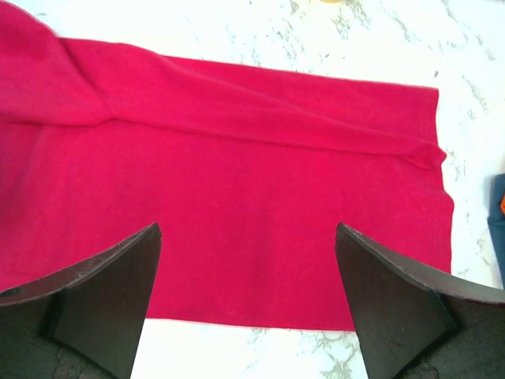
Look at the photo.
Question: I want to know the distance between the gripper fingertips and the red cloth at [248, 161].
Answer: Roughly 24.7 centimetres.

